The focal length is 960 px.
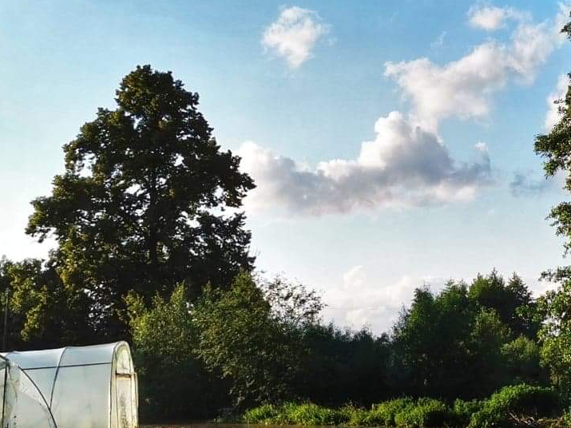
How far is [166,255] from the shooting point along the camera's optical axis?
58128 mm

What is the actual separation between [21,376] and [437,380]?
24040 mm

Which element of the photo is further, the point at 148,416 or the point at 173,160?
the point at 173,160

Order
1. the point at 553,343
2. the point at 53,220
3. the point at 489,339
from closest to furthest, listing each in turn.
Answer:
the point at 553,343, the point at 489,339, the point at 53,220

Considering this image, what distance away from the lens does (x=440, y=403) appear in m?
37.5

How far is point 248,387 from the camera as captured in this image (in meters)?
44.1

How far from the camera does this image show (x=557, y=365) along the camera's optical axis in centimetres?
3395

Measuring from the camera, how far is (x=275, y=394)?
1710 inches

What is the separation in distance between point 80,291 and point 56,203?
5319 millimetres

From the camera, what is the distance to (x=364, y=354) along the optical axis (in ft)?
145

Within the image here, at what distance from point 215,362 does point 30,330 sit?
642 inches

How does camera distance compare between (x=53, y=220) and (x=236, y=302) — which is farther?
(x=53, y=220)

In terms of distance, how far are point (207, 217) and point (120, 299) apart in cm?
690

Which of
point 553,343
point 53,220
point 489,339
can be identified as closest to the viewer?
point 553,343

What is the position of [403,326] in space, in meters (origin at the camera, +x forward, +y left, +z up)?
(43.67, -5.41, -5.15)

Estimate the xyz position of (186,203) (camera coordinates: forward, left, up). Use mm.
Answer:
(58287, 5847, 664)

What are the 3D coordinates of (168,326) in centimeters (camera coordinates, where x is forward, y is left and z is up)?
(4704, 552, -536)

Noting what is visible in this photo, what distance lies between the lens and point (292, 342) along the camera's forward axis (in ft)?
142

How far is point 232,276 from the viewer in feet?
187

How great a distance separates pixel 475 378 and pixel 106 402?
1918 centimetres

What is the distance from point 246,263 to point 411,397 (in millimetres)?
19519

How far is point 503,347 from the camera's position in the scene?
41.1 meters

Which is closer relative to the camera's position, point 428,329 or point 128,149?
point 428,329
